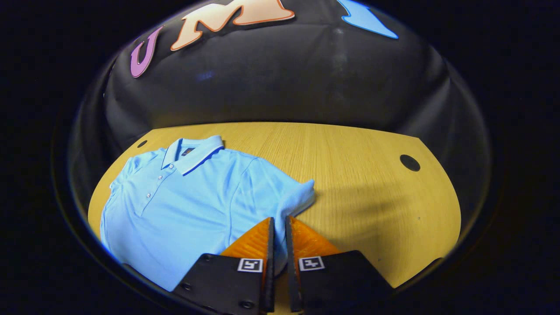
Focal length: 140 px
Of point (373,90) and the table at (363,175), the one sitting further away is point (373,90).
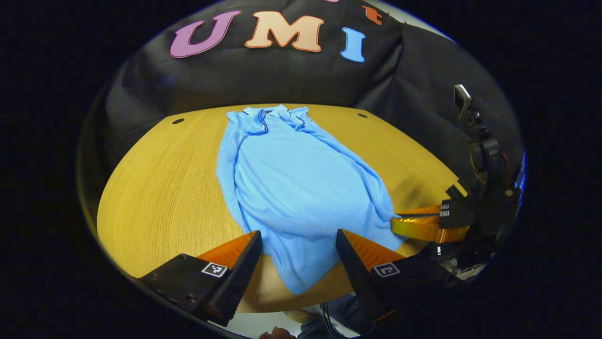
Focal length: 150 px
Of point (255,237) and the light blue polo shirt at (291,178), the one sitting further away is the light blue polo shirt at (291,178).
